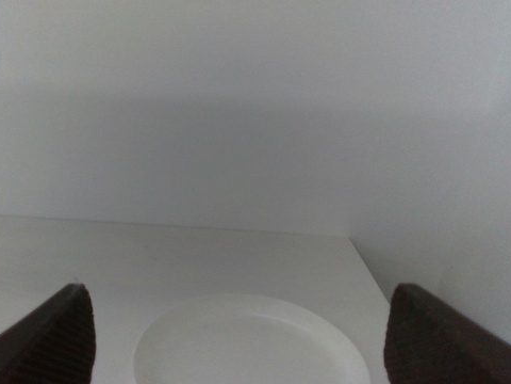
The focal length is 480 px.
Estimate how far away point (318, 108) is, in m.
0.624
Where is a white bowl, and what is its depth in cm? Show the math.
Position in the image: (250, 344)
Endpoints: (141, 338), (348, 338)
Apparent size = 348 - 141 = 207 px
Real size ≈ 18.0 cm
Distance from the camera = focal length · real size / apparent size = 480 · 18.0 / 207 = 41.7 cm
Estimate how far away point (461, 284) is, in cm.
64.9
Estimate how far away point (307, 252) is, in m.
0.630
